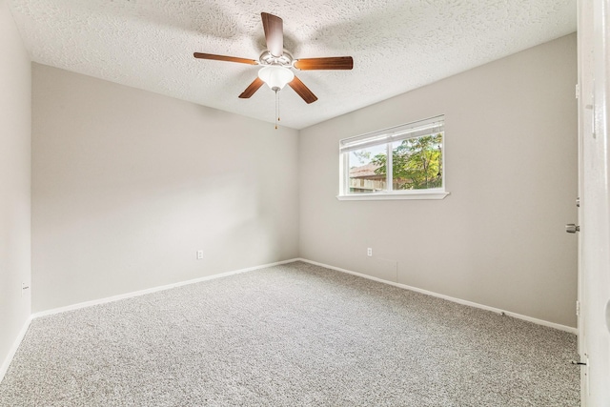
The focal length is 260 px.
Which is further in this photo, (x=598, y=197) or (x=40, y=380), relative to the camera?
(x=40, y=380)

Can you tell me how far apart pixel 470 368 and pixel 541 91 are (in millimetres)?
2169

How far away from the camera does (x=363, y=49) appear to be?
7.00ft

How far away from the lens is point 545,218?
2059 mm

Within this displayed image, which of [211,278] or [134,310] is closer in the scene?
[134,310]

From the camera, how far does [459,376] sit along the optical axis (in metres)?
1.49

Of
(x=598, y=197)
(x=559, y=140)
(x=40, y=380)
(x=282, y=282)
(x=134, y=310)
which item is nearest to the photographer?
(x=598, y=197)

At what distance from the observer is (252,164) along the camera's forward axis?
152 inches

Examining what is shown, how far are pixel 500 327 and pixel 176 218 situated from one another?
3.41 meters

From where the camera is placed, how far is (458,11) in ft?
5.66

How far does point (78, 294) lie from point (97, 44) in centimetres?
228

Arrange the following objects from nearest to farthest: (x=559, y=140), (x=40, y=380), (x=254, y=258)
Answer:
(x=40, y=380)
(x=559, y=140)
(x=254, y=258)

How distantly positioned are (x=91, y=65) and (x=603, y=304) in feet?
11.2

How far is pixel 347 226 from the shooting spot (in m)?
3.65

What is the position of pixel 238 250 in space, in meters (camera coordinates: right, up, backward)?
(-0.95, -0.67, -3.69)

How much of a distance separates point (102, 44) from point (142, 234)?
6.01 ft

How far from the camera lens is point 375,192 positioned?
135 inches

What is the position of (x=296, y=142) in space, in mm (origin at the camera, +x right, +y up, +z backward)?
(-140, 1050, -4418)

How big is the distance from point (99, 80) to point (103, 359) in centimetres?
259

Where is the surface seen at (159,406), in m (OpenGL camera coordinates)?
(-0.73, -1.02, -1.29)

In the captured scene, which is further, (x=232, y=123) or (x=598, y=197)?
(x=232, y=123)

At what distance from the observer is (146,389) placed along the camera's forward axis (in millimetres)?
1407

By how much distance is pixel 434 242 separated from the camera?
272cm
